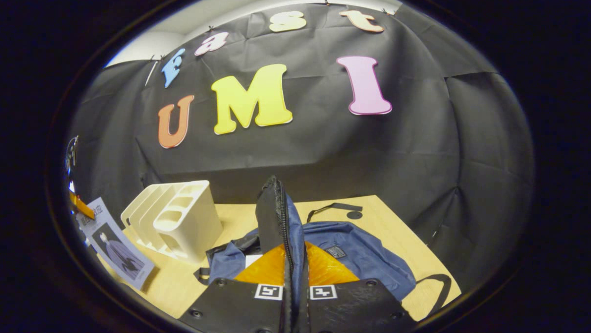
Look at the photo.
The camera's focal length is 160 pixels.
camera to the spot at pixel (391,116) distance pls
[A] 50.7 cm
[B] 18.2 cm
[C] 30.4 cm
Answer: A
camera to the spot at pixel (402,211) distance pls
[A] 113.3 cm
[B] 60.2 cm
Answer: B
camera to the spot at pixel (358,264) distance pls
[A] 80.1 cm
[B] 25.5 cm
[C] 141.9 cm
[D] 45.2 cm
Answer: B
